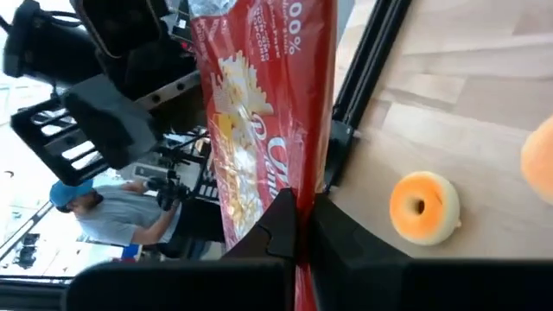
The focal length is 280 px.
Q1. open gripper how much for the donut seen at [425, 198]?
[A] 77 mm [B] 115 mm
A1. A

